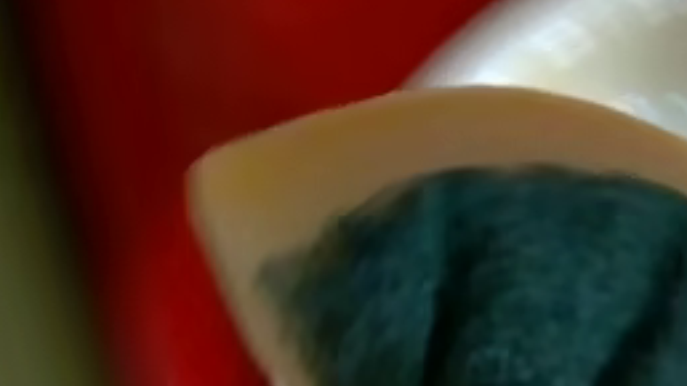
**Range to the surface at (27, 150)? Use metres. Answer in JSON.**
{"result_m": 0.172}

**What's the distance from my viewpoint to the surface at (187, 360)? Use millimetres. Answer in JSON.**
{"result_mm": 183}

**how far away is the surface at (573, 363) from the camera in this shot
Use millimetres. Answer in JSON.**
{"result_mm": 82}

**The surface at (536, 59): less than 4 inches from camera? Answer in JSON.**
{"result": false}

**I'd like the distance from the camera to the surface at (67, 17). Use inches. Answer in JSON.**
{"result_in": 6.5}

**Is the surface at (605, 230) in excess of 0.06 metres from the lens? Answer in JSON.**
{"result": true}

